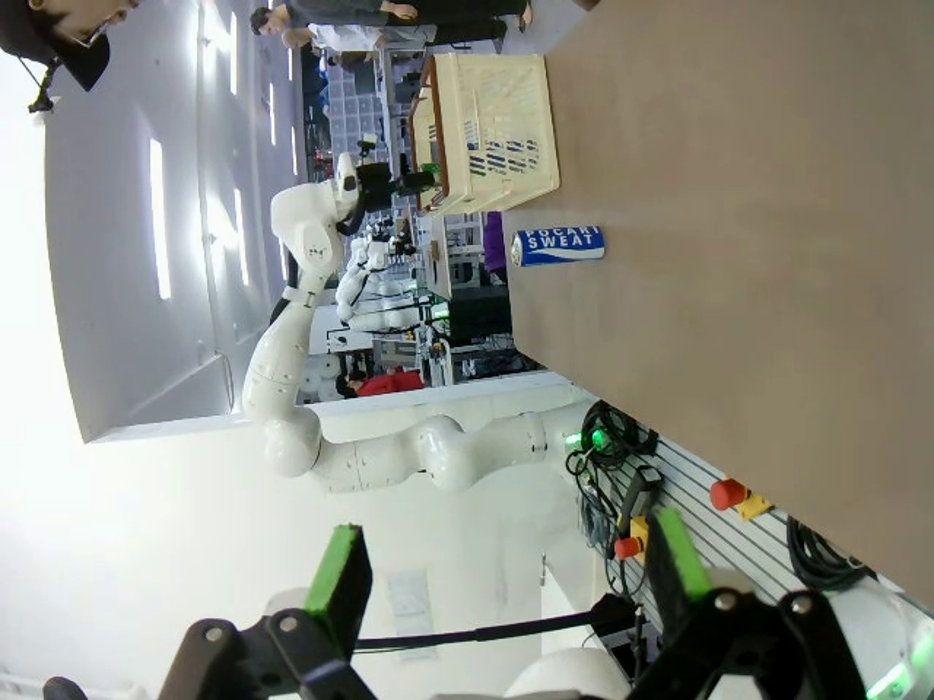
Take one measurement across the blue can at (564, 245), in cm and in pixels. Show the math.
Actual size ~ 14.1 cm
Opposite edges: (510, 250), (605, 242)
Apparent size = sqrt((605 - 510)**2 + (250 - 242)**2) = 95 px
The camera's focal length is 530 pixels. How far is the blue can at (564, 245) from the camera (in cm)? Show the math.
Distance = focal length * actual size / apparent size = 530 * 14.1 / 95 = 78.7 cm
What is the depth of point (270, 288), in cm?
535.3
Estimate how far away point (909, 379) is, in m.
0.281
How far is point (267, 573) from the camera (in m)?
2.026
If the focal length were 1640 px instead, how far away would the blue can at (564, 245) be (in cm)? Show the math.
Distance = focal length * actual size / apparent size = 1640 * 14.1 / 95 = 243.4 cm
